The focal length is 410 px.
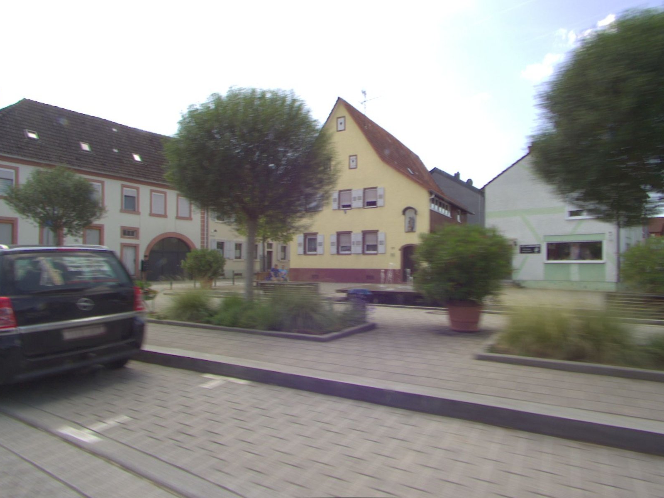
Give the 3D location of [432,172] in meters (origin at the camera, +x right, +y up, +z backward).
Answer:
(10.63, 7.81, -42.68)

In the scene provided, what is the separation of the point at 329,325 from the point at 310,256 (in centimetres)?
2287

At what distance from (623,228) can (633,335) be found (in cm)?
142

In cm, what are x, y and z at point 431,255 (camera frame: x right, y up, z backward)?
(195, -12, -786)

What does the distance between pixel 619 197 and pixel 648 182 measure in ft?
2.28

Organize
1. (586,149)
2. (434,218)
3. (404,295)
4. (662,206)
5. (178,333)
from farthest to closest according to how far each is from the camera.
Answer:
(434,218) > (404,295) > (178,333) > (662,206) > (586,149)

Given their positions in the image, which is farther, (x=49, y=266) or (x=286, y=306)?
(x=286, y=306)

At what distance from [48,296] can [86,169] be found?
86.4ft

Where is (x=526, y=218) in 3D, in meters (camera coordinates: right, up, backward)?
(11.52, 1.77, -23.78)

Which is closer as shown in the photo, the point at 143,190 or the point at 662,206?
the point at 662,206

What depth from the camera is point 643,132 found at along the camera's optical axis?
431 cm

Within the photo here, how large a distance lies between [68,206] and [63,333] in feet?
29.6

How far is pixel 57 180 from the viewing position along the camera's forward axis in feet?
38.1

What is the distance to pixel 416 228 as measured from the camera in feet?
85.4

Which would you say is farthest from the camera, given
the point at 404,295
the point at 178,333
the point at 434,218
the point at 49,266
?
the point at 434,218

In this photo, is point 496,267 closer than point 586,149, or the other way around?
point 586,149

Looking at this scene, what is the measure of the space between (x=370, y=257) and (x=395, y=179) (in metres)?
5.31

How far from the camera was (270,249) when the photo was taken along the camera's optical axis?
39602mm

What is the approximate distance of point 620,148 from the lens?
4.45 meters

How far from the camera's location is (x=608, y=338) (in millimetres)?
4879

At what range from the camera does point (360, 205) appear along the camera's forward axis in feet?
92.2

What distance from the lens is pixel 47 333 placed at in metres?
4.18

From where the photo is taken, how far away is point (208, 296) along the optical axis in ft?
29.9
